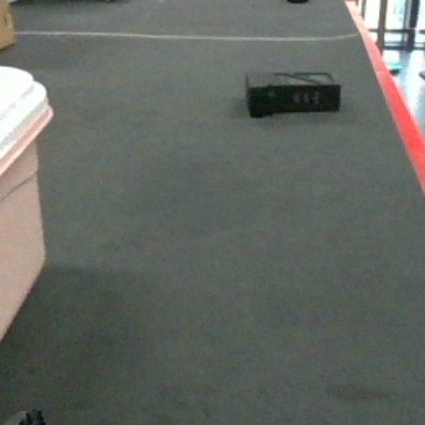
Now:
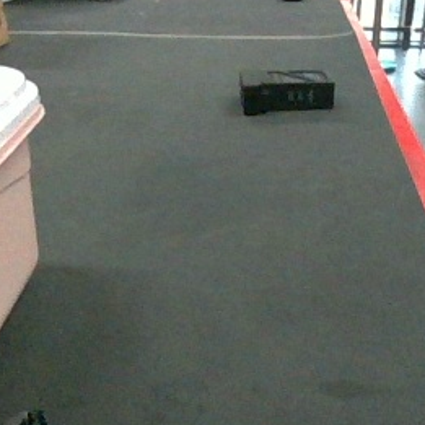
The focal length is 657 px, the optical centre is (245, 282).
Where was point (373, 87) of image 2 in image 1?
[379, 88]
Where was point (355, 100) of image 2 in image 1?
[361, 101]
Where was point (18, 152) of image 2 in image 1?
[26, 154]
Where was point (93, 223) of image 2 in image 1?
[99, 225]
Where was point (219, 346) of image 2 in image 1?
[225, 348]
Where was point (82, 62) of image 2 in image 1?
[87, 63]
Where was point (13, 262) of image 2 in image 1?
[20, 264]
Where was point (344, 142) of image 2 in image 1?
[350, 144]
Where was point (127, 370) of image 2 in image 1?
[134, 372]
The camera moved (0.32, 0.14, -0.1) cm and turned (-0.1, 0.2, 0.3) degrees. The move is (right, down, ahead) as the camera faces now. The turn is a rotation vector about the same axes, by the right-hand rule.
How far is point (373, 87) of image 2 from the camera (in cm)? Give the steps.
In image 1: (379, 88)
Lens distortion: small
Corrected for the turn = (379, 88) rotated by (0.1, -0.2, -0.3) degrees = (376, 86)
Parallax in x = 376 - 373 = 3 px, too small to triangulate
Estimated depth: about 107.5 cm
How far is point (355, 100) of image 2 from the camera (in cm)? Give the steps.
In image 1: (361, 101)
Lens distortion: small
Corrected for the turn = (361, 101) rotated by (0.1, -0.2, -0.3) degrees = (358, 99)
Parallax in x = 358 - 355 = 3 px, too small to triangulate
Estimated depth: about 100.9 cm
